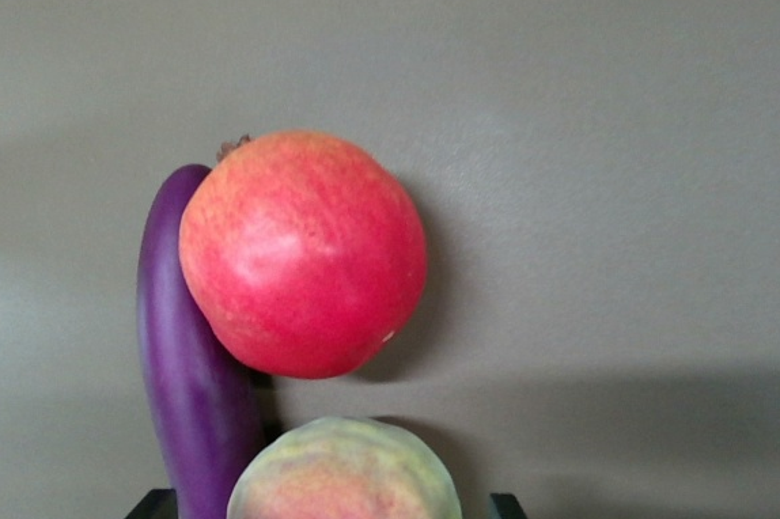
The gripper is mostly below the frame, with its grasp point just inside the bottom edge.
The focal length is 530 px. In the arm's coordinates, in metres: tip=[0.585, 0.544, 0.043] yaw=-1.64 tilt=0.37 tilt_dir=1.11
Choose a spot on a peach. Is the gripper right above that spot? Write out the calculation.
Peach: at (341, 508)
Going straight down, the gripper lands at: (337, 504)
Gap right in the image ≈ 0.007 m
Gap up in the image ≈ 0.003 m
Image right, in the arm's axes = (cos(yaw), sin(yaw)) = (cos(-1.64), sin(-1.64)) = (-0.069, -0.998)
Image up, in the arm's axes = (-sin(yaw), cos(yaw)) = (0.998, -0.069)
Move = gap right × image right + gap up × image up = 0.007 × (-0.069, -0.998) + 0.003 × (0.998, -0.069) = (0.003, -0.007) m
Goal = tip + move = (0.585, 0.544) + (0.003, -0.007) = (0.588, 0.537) m
Length of the move = √(0.003² + (-0.007)²) = 0.008 m
Lined up (within 0.02 m)? 0.008 < 0.02, so yes
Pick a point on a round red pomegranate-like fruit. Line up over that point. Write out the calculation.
Round red pomegranate-like fruit: at (303, 253)
Going straight down, the gripper lands at: (337, 504)
Gap right in the image ≈ 0.002 m
Gap up in the image ≈ 0.075 m
Image right, in the arm's axes = (cos(yaw), sin(yaw)) = (cos(-1.64), sin(-1.64)) = (-0.069, -0.998)
Image up, in the arm's axes = (-sin(yaw), cos(yaw)) = (0.998, -0.069)
Move = gap right × image right + gap up × image up = 0.002 × (-0.069, -0.998) + 0.075 × (0.998, -0.069) = (0.075, -0.007) m
Goal = tip + move = (0.585, 0.544) + (0.075, -0.007) = (0.660, 0.537) m
Length of the move = √(0.075² + (-0.007)²) = 0.075 m
Lined up before the move (within 0.02 m)? 0.075 ≥ 0.02, so no
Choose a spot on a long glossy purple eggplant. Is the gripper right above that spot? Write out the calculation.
Long glossy purple eggplant: at (192, 393)
Going straight down, the gripper lands at: (337, 504)
Gap right in the image ≈ -0.052 m
Gap up in the image ≈ 0.033 m
Image right, in the arm's axes = (cos(yaw), sin(yaw)) = (cos(-1.64), sin(-1.64)) = (-0.069, -0.998)
Image up, in the arm's axes = (-sin(yaw), cos(yaw)) = (0.998, -0.069)
Move = gap right × image right + gap up × image up = -0.052 × (-0.069, -0.998) + 0.033 × (0.998, -0.069) = (0.037, 0.050) m
Goal = tip + move = (0.585, 0.544) + (0.037, 0.050) = (0.622, 0.594) m
Length of the move = √(0.037² + 0.050²) = 0.062 m
Lined up (within 0.02 m)? 0.062 ≥ 0.02, so no
